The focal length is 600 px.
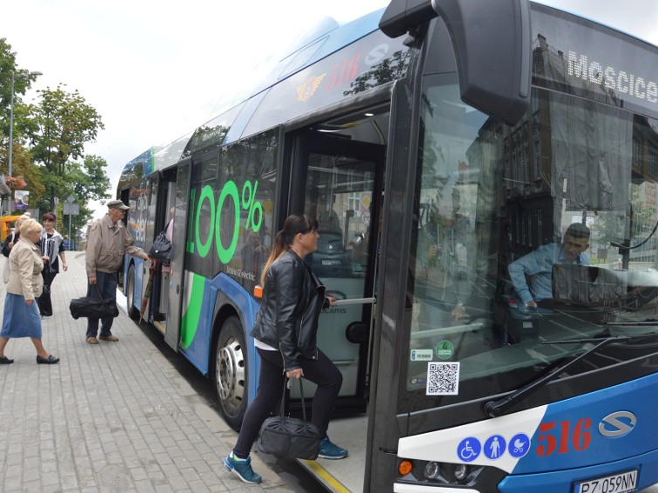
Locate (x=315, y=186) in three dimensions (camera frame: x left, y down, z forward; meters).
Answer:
(0.10, -0.44, 4.41)

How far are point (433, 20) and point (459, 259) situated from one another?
113 centimetres

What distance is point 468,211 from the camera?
283cm

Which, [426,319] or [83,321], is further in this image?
[83,321]

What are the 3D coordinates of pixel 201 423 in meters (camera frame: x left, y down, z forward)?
(1.13, 1.56, 5.31)

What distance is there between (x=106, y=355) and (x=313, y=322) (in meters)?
5.07

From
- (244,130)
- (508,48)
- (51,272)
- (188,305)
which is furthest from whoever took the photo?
(51,272)

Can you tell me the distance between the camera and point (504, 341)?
2.84 m

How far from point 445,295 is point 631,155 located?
1.28m

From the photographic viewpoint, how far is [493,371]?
9.25 feet

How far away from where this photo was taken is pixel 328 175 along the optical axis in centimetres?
447

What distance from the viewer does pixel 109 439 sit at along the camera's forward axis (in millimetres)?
4803

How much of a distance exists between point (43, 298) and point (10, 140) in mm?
29224

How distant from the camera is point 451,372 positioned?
110 inches

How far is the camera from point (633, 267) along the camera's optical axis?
10.1 ft

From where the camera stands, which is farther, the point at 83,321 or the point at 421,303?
the point at 83,321

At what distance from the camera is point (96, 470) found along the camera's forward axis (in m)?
4.21

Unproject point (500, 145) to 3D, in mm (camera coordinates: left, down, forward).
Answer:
(-820, -484, 2842)

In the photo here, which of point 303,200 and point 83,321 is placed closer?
point 303,200

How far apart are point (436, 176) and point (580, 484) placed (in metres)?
1.68

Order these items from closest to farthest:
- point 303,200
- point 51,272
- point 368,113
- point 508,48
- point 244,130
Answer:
point 508,48 → point 368,113 → point 303,200 → point 244,130 → point 51,272

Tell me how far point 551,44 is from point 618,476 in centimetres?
221

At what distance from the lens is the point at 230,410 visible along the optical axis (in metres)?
5.06
